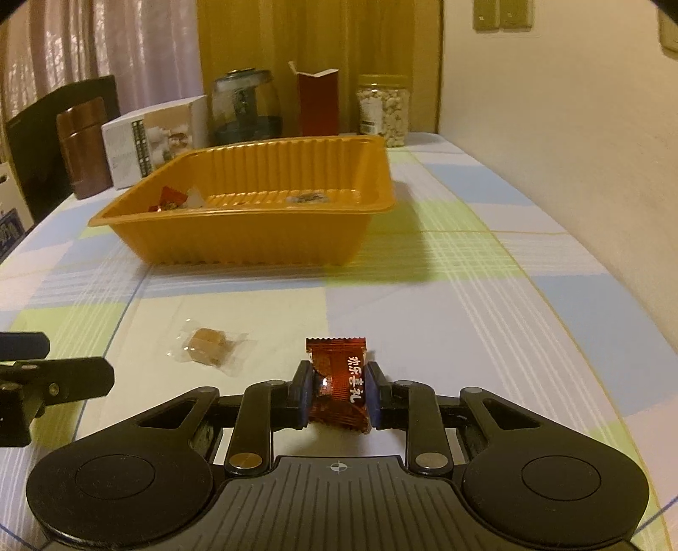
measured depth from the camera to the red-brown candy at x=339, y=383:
14.2 centimetres.
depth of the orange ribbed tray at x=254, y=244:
24.4 centimetres.
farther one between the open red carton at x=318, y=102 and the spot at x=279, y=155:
The open red carton at x=318, y=102.
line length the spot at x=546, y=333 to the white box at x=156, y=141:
60.6 centimetres.
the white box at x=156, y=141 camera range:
44.3 centimetres.
